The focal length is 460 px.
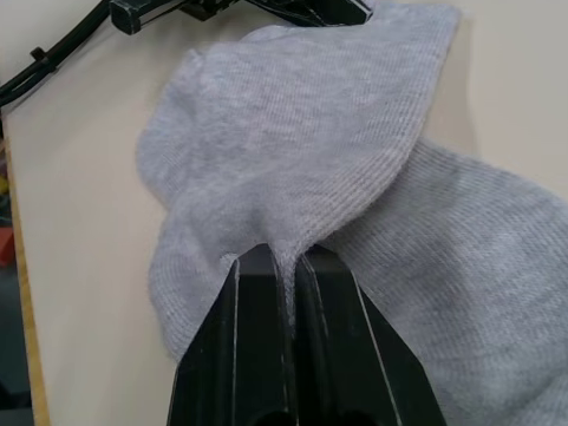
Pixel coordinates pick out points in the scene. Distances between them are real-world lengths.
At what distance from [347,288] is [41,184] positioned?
0.623ft

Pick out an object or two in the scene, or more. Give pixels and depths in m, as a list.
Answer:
- socks (352,164): 0.111 m

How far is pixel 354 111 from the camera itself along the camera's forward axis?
5.47 inches

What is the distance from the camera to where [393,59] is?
14.8 cm

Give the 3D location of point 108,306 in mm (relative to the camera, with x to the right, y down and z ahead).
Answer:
(-60, 32, 156)

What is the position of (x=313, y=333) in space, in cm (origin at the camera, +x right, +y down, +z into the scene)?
(0.4, 1.8, 7.0)

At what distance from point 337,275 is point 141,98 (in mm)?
173

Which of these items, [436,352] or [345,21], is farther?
[345,21]

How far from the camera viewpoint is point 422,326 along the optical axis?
0.10 metres

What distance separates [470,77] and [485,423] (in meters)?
0.10

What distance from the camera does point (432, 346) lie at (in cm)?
9.4

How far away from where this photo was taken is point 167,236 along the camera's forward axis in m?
0.14

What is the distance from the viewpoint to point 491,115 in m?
0.13

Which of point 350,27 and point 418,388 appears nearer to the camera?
point 418,388

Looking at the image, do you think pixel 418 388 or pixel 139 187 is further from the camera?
pixel 139 187

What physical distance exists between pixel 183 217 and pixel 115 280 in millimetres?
46

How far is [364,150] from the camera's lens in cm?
11.8

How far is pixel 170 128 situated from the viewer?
0.17 metres
